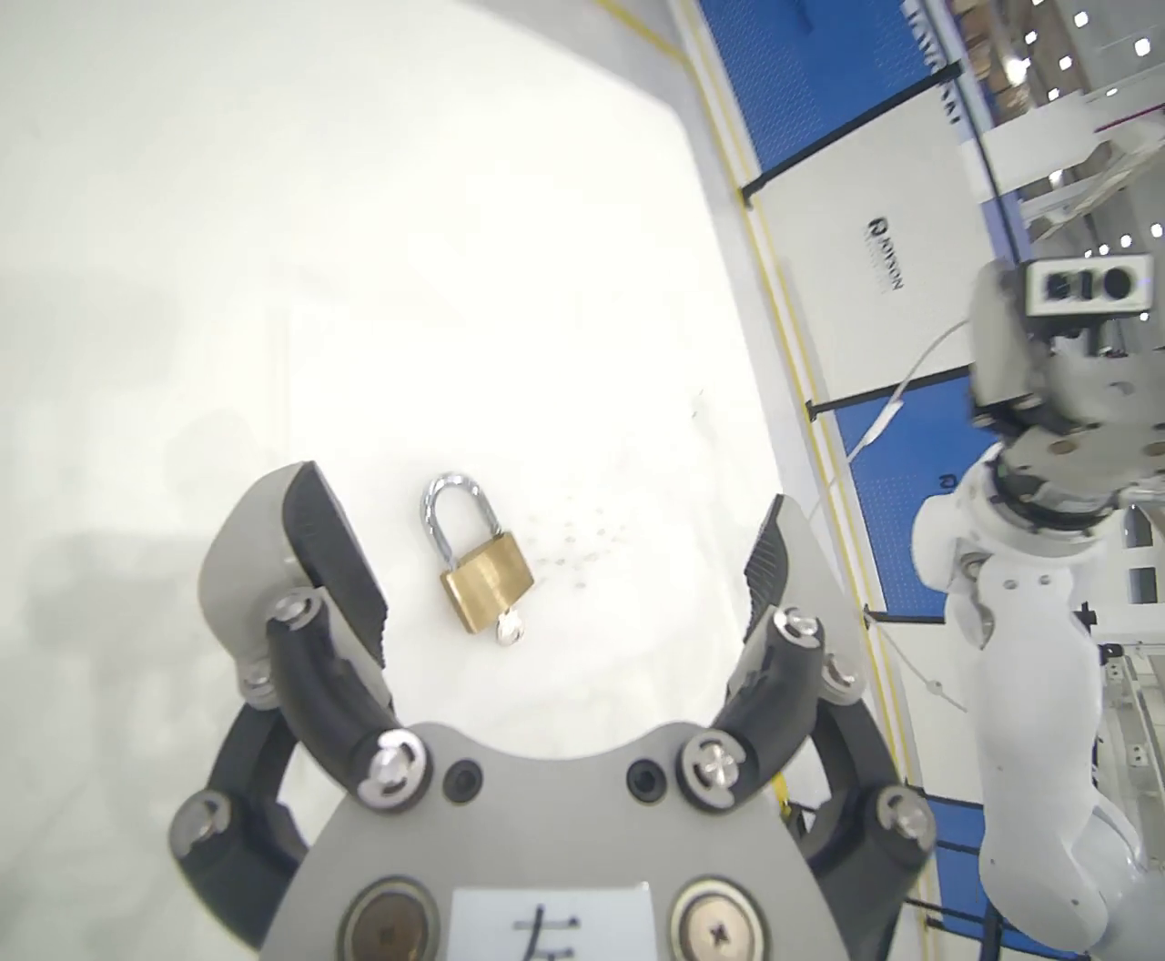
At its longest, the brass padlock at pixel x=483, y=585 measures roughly ten centimetres.
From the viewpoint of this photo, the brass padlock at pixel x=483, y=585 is twenty-two centimetres away.
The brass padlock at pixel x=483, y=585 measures four centimetres across.
